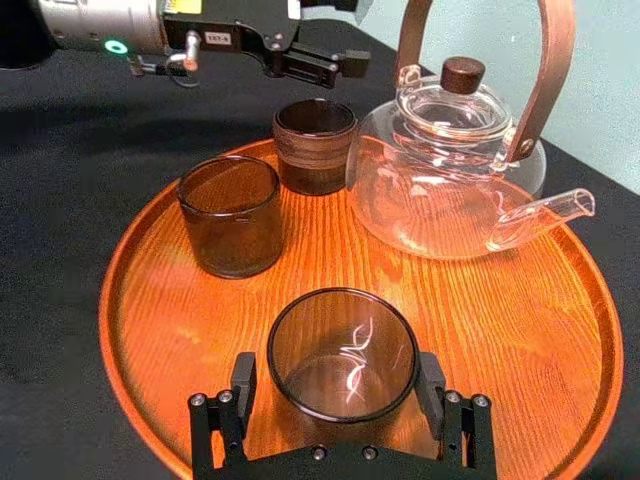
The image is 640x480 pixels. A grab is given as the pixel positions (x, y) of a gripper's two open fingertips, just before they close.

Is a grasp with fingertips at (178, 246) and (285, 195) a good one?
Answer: Yes

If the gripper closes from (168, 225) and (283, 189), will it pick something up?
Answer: Yes

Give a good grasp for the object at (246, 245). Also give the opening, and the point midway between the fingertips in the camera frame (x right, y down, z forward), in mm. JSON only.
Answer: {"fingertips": [[170, 228], [296, 207]], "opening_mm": 88, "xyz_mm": [-61, -20, 277]}

